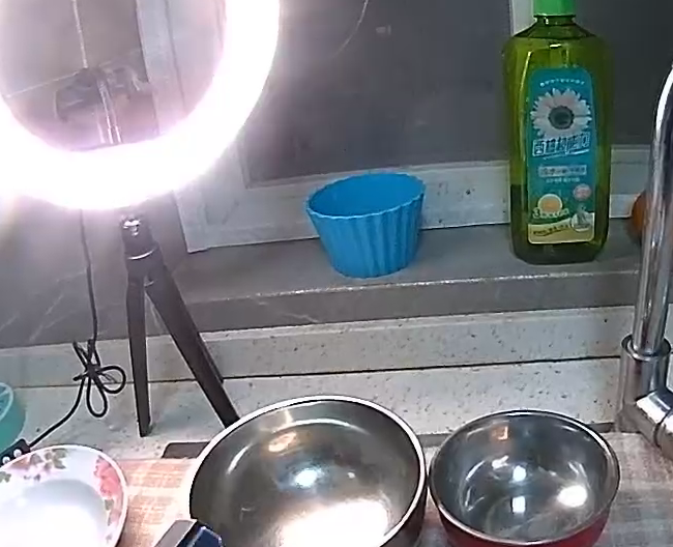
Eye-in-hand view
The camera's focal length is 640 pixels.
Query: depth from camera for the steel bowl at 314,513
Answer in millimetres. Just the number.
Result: 382
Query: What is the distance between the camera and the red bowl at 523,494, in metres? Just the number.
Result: 0.371
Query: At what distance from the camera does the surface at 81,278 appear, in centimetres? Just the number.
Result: 63.3
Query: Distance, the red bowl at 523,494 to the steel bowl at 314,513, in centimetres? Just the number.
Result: 13.3
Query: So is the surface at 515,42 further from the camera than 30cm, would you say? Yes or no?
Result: yes
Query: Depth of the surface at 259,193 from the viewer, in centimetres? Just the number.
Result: 69.0
